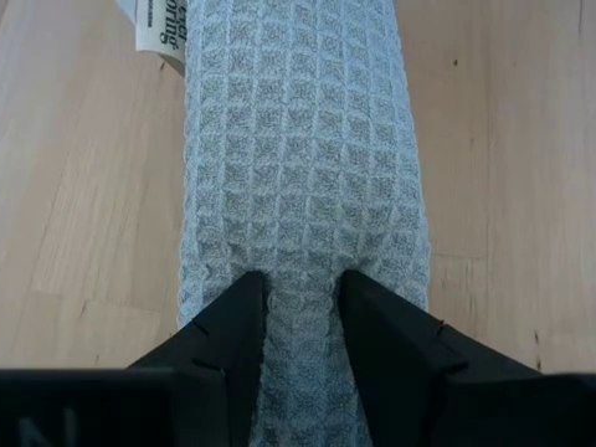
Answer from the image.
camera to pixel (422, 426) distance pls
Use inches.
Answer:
2.5 in.
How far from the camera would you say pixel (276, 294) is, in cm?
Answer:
10.2 cm.
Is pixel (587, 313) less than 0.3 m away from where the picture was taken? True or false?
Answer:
True.
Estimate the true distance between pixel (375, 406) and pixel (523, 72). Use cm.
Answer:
10.9 cm.
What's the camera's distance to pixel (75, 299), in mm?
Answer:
116 mm.
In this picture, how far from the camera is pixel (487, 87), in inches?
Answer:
5.0 in.
